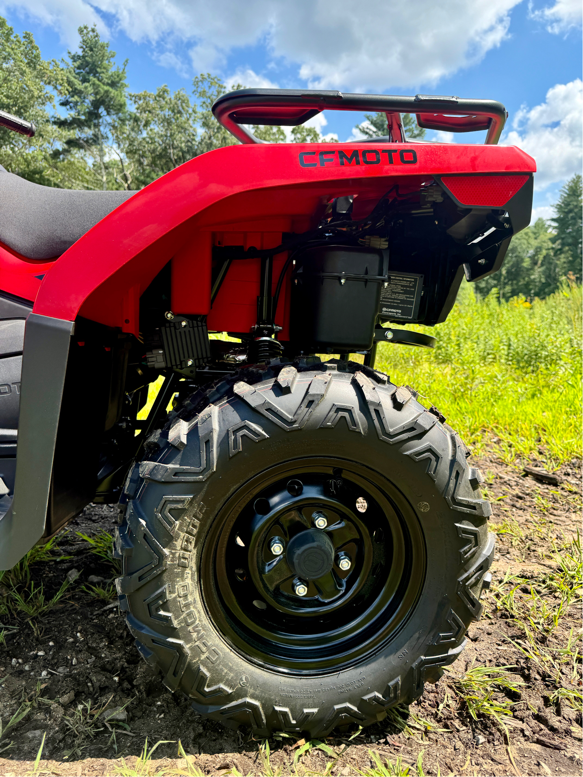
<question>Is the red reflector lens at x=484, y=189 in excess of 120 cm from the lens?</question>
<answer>no</answer>
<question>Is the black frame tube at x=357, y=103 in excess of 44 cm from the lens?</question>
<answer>yes</answer>
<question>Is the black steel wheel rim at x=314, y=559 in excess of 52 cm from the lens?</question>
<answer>yes</answer>
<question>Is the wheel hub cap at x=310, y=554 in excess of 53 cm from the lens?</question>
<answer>yes</answer>
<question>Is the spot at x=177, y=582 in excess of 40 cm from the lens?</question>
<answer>yes</answer>
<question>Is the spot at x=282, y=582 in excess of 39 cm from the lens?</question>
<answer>yes</answer>
